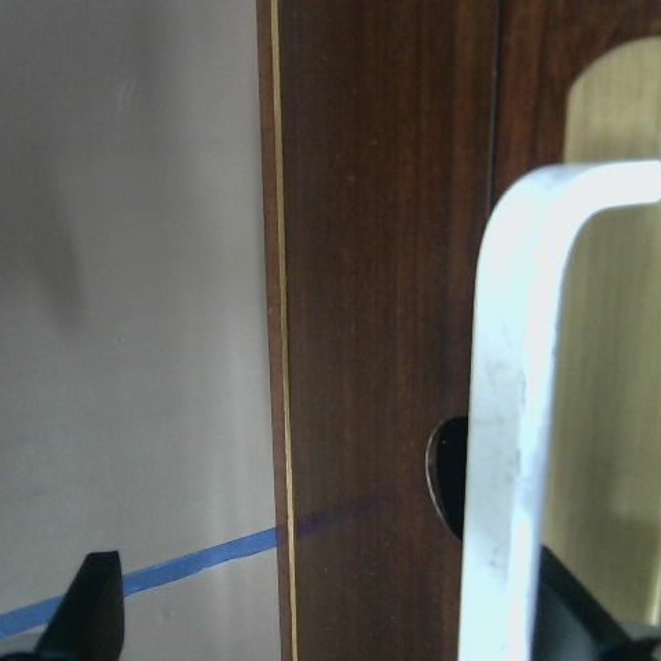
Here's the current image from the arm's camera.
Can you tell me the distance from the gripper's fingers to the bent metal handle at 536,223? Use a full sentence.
The distance from the fingertips to the bent metal handle at 536,223 is 9.7 centimeters.
